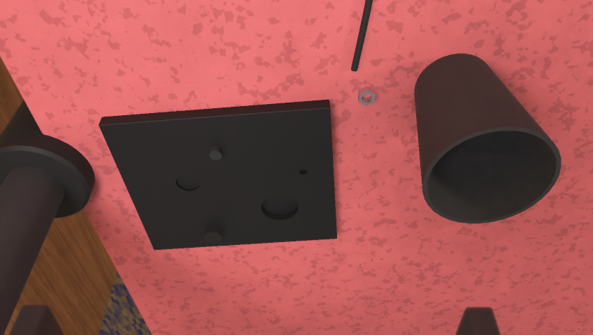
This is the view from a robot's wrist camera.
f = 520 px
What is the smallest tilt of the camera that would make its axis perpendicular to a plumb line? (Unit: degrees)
47

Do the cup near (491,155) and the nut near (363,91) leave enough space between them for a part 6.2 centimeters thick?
No

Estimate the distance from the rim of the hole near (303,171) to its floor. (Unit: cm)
0.4

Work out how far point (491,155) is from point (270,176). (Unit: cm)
18.4

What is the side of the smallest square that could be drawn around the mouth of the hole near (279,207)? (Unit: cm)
3.5

